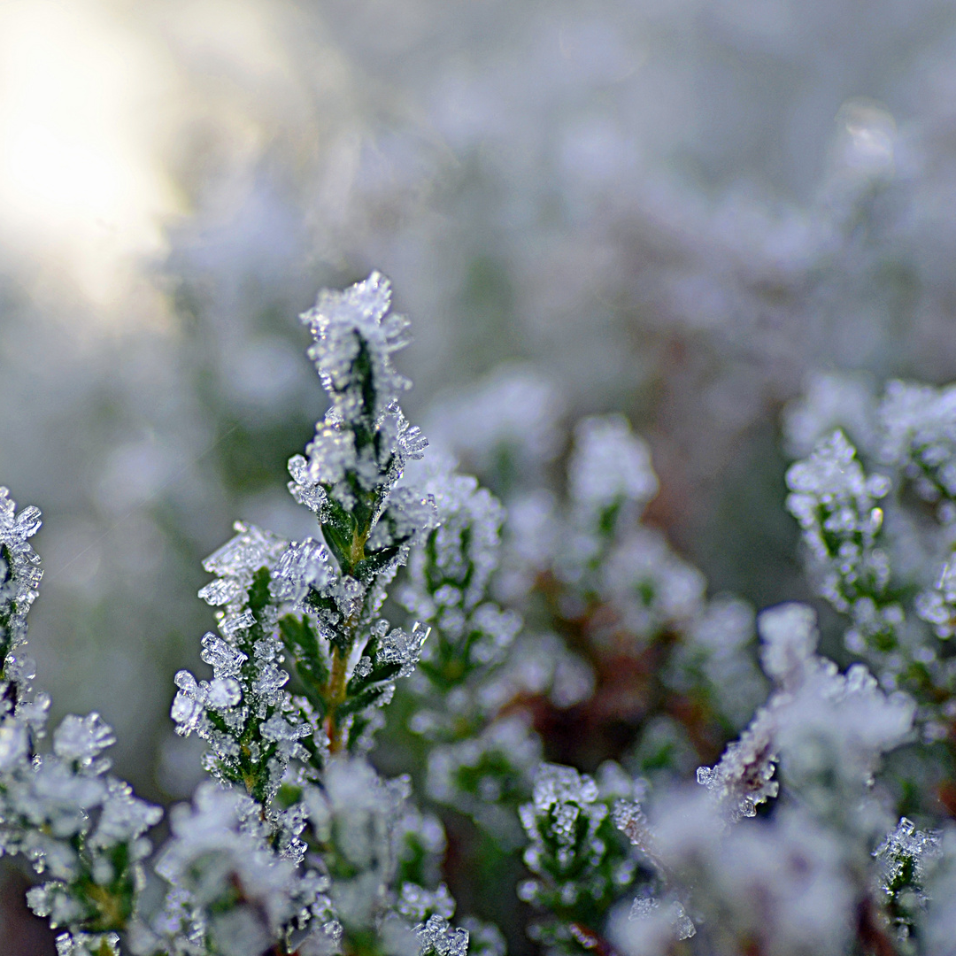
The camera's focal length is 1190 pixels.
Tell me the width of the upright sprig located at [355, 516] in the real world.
0.9 cm, roughly.
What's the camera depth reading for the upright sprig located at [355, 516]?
7.4 cm, roughly.
